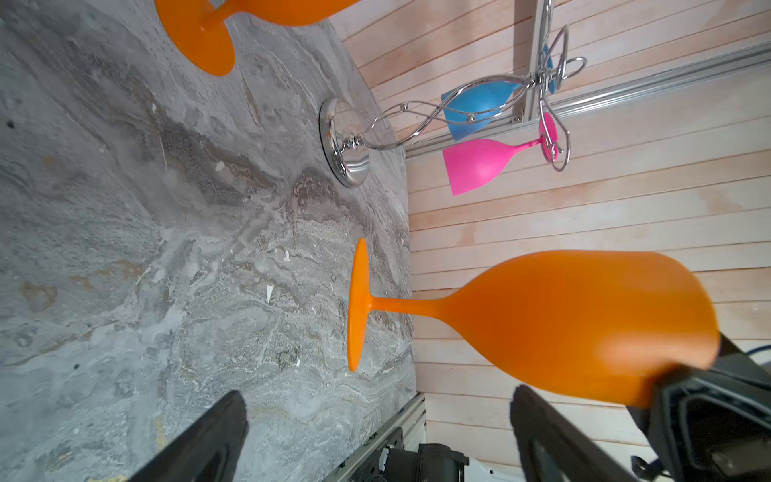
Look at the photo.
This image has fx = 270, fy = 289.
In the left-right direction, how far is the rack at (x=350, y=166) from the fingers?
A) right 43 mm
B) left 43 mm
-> B) left 43 mm
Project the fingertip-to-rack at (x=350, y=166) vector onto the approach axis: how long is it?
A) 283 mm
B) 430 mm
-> B) 430 mm
